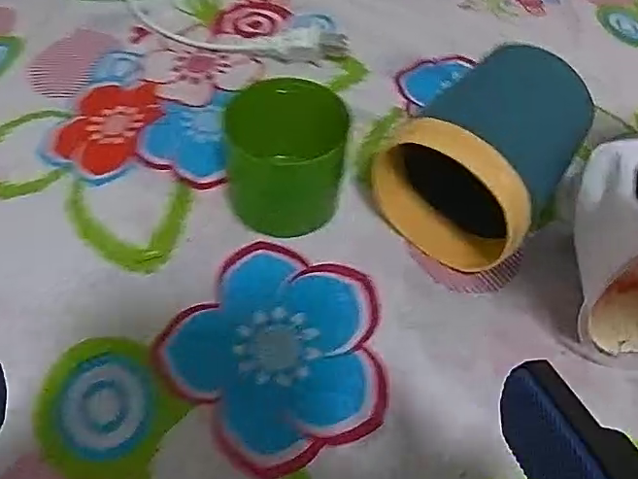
The real width of the small green cup is roughly 45 millimeters.
From one end to the other, the small green cup is roughly 67 millimeters.
The distance between the camera and the small green cup comes out to 256 millimeters.
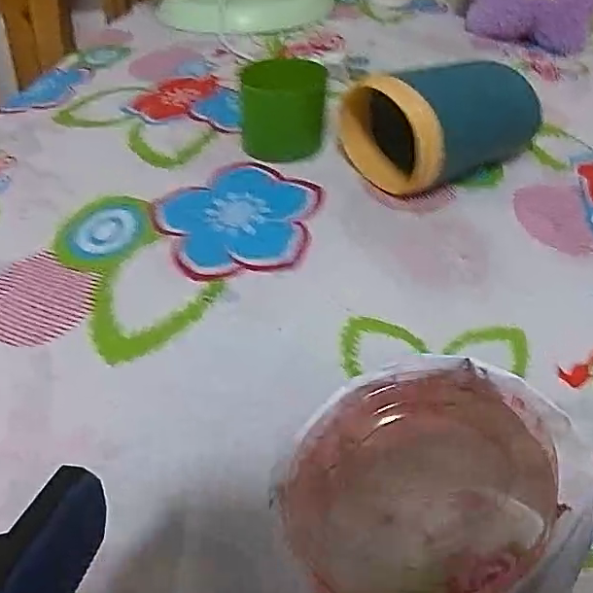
The real width of the green plastic cup is roughly 46 millimeters.
The distance between the camera and the green plastic cup comes out to 303 millimeters.
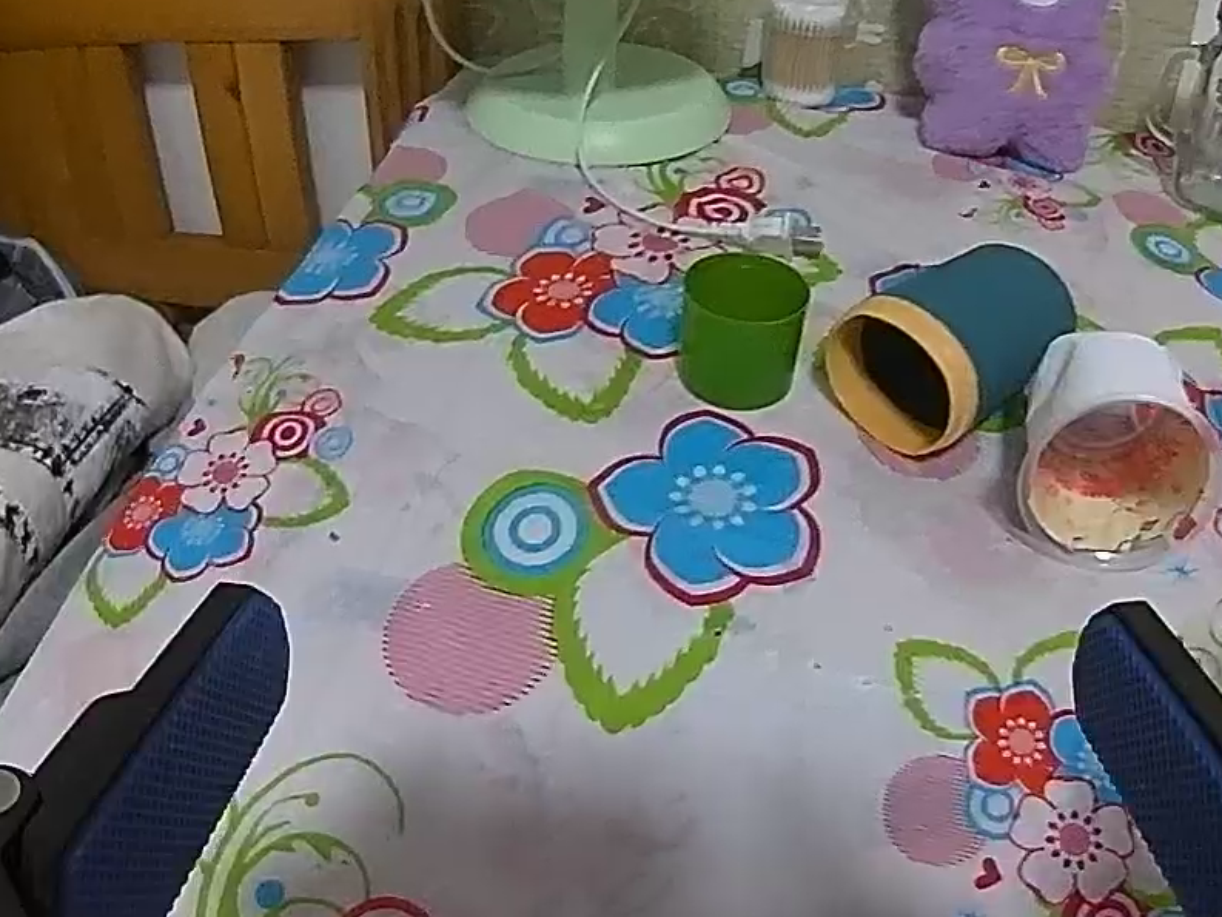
The real width of the green cup is roughly 47 millimeters.
The distance between the camera and the green cup comes out to 405 millimeters.
